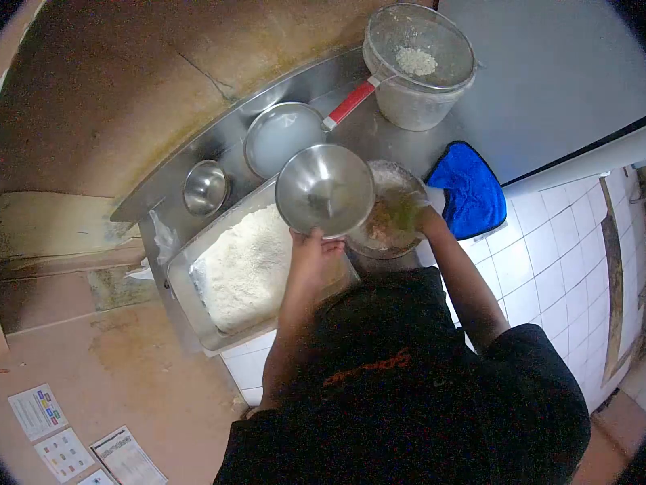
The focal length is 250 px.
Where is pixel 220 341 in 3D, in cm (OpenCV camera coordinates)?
(-31.9, 30.9, 68.8)

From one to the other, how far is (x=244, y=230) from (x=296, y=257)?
32.7cm

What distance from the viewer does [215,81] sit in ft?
1.458

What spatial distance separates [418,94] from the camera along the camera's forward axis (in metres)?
0.395

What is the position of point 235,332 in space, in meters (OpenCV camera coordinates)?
(-0.279, 0.287, 0.723)

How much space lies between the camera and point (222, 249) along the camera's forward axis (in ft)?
2.379

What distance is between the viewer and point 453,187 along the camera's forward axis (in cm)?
57.8

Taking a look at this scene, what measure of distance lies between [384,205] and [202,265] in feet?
1.950

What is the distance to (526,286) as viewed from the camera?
1.272 metres

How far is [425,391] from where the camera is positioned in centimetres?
35.9

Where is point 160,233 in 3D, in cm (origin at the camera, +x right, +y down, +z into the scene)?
(-58.2, -3.4, 75.4)

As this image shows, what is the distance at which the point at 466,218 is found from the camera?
57.1 centimetres

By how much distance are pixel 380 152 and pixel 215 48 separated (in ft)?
1.620

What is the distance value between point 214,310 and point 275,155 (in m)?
0.523

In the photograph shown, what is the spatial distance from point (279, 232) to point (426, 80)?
546mm

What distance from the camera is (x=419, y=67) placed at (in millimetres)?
424

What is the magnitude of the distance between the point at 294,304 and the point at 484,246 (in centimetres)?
140.9

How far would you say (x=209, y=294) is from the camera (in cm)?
74.3
